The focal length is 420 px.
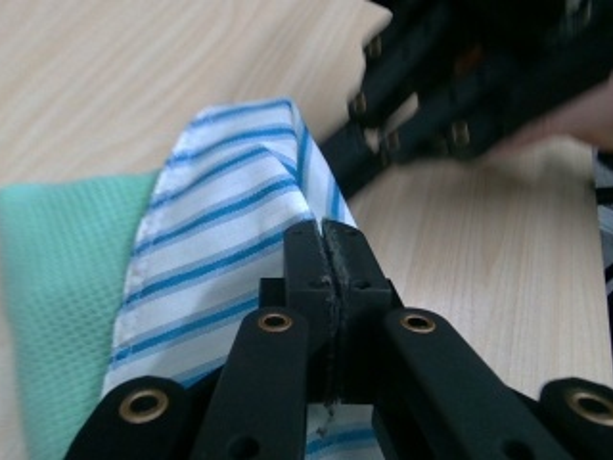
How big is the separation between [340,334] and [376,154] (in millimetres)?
92

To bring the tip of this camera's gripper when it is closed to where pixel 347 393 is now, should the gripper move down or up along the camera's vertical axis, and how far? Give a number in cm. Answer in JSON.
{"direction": "down", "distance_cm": 2.4}

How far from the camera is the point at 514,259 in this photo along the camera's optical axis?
223 mm

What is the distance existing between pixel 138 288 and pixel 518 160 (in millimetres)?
241

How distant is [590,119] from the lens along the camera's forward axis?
6.54 inches

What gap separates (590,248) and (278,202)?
0.22 m

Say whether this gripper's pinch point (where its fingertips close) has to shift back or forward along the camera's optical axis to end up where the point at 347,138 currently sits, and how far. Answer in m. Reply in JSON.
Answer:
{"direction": "forward", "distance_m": 0.046}

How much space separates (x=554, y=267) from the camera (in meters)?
0.23

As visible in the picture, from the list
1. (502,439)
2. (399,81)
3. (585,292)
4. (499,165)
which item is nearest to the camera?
(502,439)

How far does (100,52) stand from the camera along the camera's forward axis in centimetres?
22.5

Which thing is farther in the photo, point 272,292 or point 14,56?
point 14,56

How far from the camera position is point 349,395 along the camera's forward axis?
7.8 centimetres

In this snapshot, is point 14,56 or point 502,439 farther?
point 14,56

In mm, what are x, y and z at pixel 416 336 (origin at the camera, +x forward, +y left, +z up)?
(68, -18, -17)

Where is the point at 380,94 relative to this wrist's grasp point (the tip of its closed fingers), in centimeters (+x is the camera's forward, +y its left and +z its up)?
(4.2, -2.3, 5.6)

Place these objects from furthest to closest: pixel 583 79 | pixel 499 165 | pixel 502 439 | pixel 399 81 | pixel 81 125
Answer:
1. pixel 499 165
2. pixel 81 125
3. pixel 399 81
4. pixel 583 79
5. pixel 502 439

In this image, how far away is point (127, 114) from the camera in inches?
8.11

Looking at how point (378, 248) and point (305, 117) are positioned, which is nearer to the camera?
point (378, 248)

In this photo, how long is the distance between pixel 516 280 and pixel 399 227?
65 mm

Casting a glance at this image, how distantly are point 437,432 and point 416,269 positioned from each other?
15.4 centimetres

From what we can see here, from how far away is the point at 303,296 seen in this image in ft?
0.25

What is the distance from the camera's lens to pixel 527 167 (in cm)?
26.8

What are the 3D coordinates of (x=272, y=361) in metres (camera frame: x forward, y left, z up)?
(0.060, 0.005, -0.019)

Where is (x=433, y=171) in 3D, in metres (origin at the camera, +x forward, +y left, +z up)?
(0.243, -0.073, 0.034)

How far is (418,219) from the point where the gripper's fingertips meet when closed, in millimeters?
120

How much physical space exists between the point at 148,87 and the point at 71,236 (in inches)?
4.08

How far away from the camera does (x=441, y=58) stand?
0.502 ft
